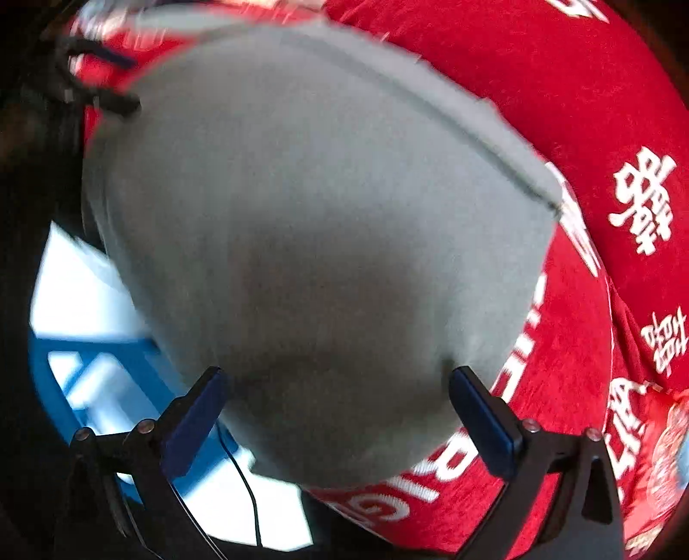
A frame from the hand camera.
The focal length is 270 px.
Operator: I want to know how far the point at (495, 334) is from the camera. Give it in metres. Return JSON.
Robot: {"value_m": 0.133}
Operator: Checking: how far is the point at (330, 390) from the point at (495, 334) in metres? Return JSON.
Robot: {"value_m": 0.097}
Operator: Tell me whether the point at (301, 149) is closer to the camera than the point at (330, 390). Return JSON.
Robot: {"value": false}
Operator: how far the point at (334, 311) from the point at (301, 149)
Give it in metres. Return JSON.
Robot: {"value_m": 0.100}
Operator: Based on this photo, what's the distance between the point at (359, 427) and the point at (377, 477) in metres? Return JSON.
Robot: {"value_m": 0.031}
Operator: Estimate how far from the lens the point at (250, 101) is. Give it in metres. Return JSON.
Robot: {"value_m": 0.152}
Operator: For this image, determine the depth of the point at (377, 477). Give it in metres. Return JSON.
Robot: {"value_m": 0.108}
